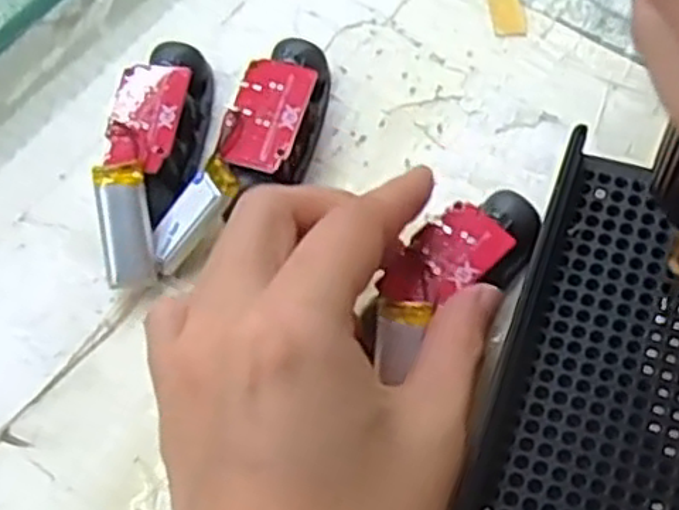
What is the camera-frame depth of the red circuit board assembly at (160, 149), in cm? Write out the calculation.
Edge pixels: (187, 44), (112, 288)
True size across the view: about 7.6 cm
Size in pixels = sqrt((187 - 112)^2 + (288 - 44)^2) = 255 px
Focal length: about 840 px
Depth = focal length * true size / size in pixels = 840 * 7.6 / 255 = 25.0 cm
